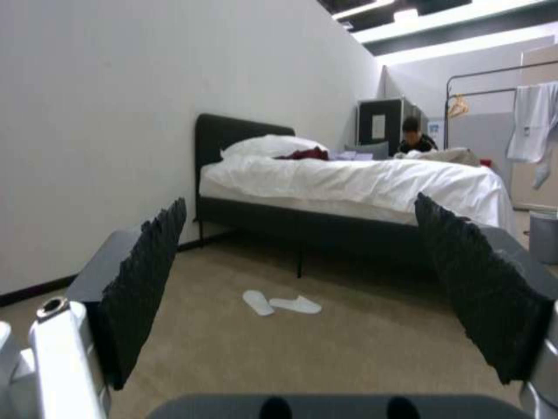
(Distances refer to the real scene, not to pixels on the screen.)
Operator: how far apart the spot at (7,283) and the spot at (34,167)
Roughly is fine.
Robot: 0.4 metres
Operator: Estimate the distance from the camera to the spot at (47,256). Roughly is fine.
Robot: 1.5 metres
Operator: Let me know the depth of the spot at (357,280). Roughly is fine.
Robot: 1.7 metres
